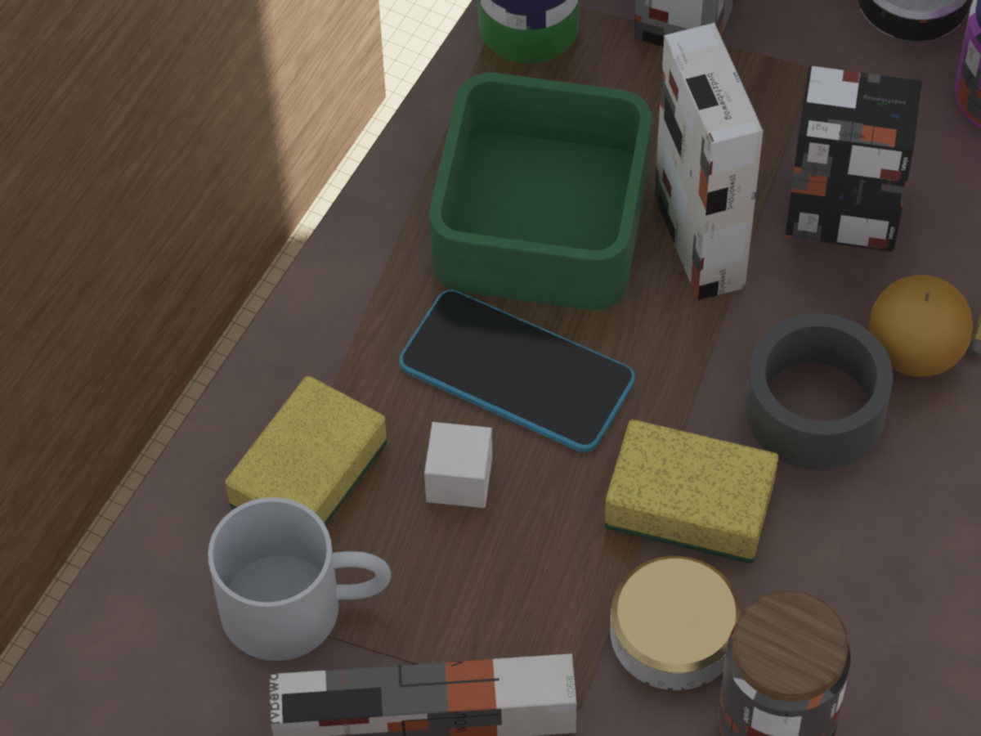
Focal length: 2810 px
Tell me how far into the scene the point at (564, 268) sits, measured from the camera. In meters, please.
2.0
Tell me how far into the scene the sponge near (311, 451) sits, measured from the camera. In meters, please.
1.9
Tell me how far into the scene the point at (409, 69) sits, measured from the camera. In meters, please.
3.0
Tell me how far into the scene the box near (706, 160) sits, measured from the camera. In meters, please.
1.9
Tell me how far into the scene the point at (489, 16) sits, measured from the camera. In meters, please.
2.1
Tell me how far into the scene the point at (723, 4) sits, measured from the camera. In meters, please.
2.1
